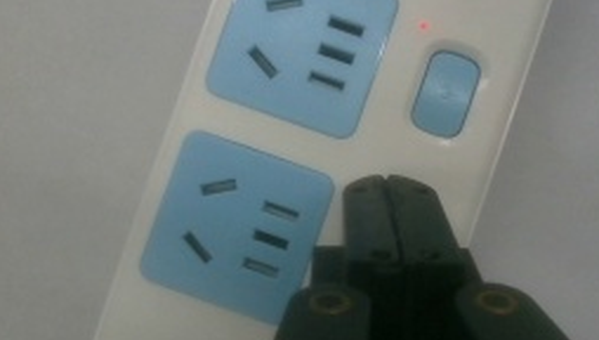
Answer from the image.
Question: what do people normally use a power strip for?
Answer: It lets you plug several electrical devices into one wall outlet.

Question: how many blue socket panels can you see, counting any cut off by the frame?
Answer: Two

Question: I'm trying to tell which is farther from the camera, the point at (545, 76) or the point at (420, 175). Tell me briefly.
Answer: It would be the point at (545, 76).

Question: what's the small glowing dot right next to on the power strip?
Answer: The blue rocker switch

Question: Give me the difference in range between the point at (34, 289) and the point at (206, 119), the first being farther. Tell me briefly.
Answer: About 32 mm.

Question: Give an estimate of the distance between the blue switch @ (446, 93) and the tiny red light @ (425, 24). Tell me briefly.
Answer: My estimate is 16 mm.

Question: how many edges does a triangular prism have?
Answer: Nine

